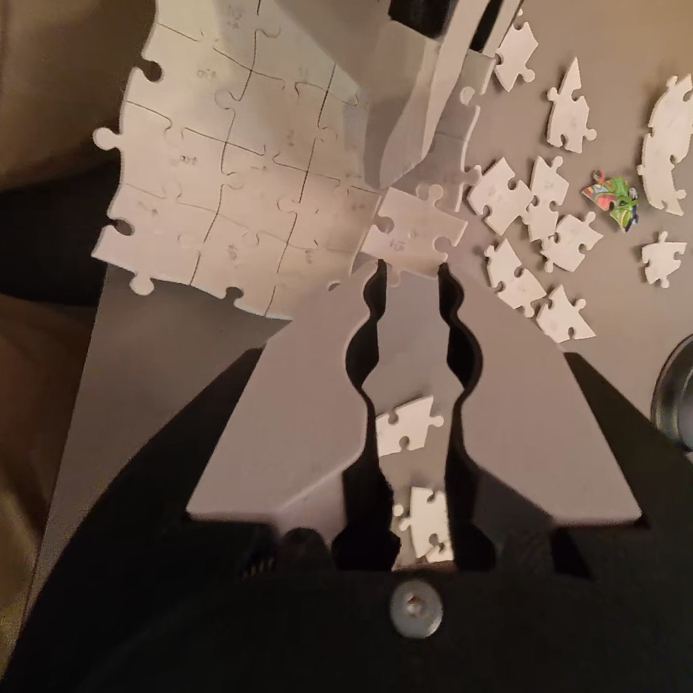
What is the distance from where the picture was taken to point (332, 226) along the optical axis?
0.508ft

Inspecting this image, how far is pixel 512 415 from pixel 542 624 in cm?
3.5

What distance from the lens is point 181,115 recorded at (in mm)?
136

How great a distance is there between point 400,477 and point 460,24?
0.181 meters

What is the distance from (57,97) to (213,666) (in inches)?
9.05

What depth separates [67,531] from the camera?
16.9 centimetres

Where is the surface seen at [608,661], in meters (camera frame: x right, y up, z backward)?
(0.028, -0.033, -0.045)

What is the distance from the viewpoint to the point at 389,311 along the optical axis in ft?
0.619

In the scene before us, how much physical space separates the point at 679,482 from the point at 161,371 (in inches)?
6.07

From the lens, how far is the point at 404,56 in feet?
0.333

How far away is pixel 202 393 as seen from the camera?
9.0 cm

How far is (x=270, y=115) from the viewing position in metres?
0.143

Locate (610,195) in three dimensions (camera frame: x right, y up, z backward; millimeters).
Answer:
(143, 82, -208)

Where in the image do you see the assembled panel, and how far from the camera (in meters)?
[231, 172], 0.146 meters

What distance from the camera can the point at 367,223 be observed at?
0.154m
